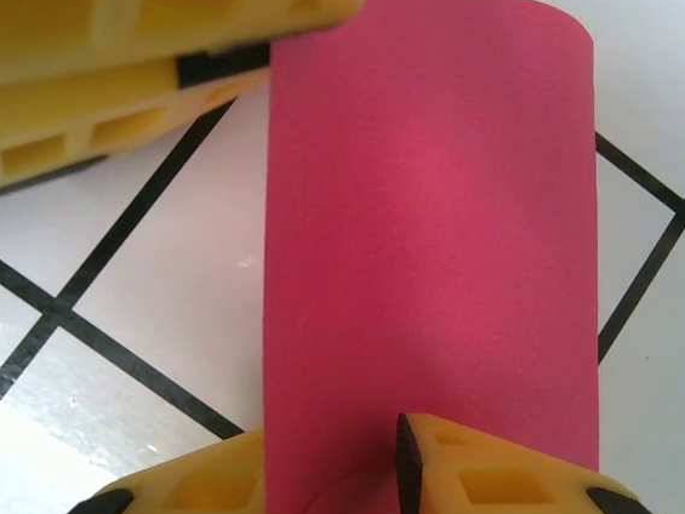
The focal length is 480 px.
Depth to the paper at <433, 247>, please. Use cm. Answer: 9.9 centimetres.
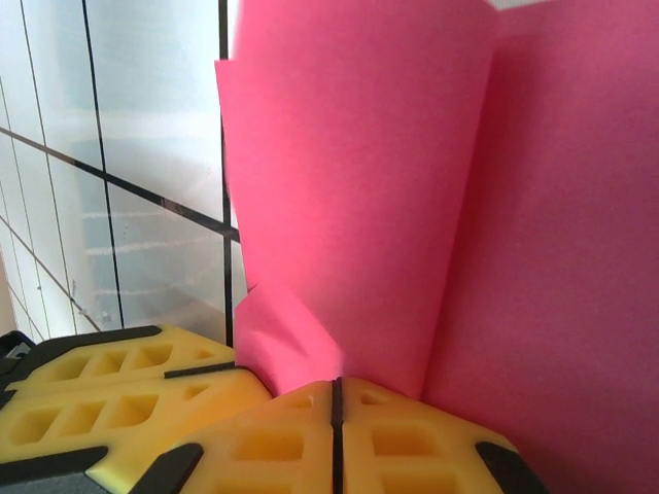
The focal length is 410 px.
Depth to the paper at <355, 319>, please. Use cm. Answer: 8.5 centimetres.
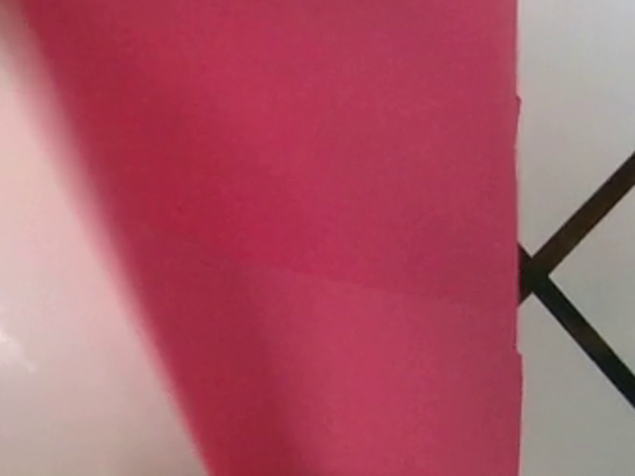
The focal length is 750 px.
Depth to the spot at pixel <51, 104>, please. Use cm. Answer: 10.4 centimetres.
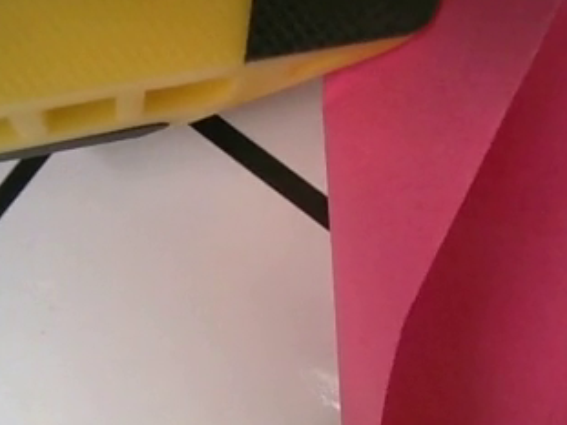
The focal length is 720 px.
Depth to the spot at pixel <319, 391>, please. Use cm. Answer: 10.1 centimetres.
